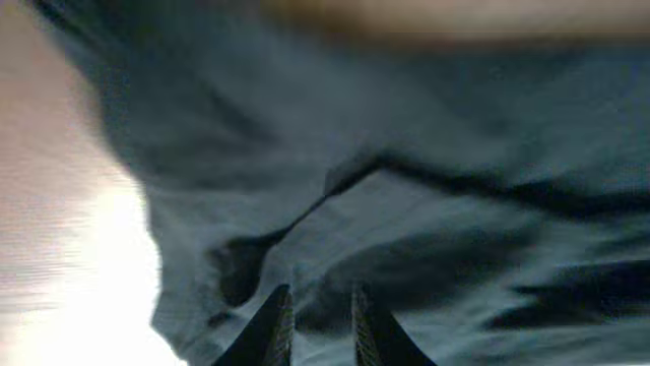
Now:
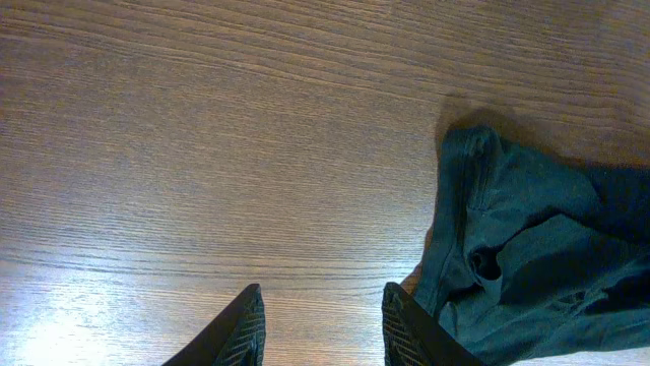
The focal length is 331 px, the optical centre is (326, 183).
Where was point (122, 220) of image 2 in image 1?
out of view
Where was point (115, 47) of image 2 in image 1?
out of view
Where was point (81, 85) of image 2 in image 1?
out of view
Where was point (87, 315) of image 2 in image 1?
out of view
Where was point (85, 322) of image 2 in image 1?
out of view
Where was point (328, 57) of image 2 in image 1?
out of view
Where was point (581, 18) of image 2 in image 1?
out of view
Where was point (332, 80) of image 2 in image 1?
out of view
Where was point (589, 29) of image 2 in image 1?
out of view
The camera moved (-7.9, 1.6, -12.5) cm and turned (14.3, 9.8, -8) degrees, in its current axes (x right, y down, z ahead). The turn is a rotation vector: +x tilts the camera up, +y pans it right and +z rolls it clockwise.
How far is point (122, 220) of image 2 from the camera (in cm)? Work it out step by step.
In image 1: out of view, so can't triangulate
Depth by eye ≈ 24.2 cm
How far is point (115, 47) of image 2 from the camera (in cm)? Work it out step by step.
In image 1: out of view, so can't triangulate
Depth by eye ≈ 20.9 cm
